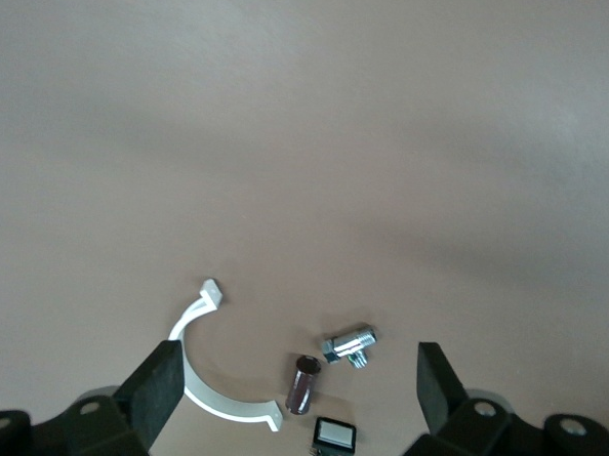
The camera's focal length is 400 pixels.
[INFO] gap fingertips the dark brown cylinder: 0.32 meters
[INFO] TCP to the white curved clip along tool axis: 0.29 meters
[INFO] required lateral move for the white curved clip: Left
